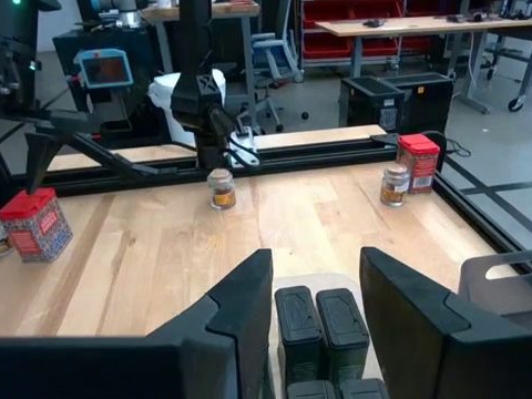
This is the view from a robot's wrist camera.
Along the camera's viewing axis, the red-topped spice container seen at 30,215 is 440 mm out.
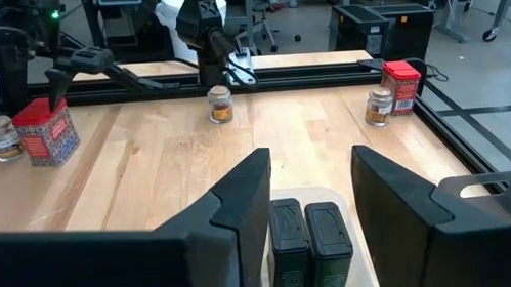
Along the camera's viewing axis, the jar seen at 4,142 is 472 mm out.
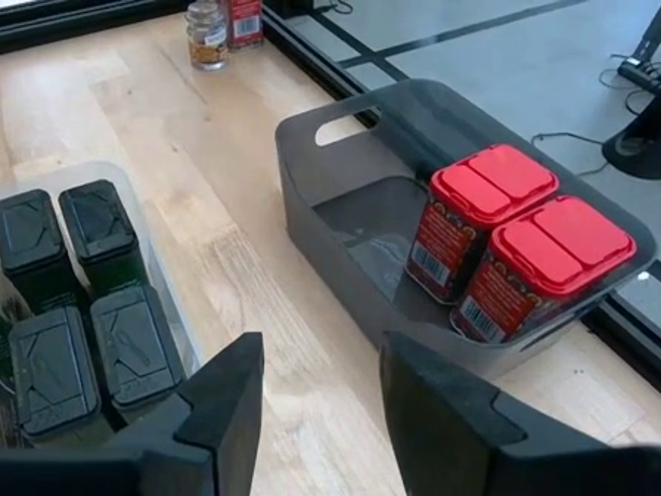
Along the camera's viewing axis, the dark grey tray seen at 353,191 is 390 mm out.
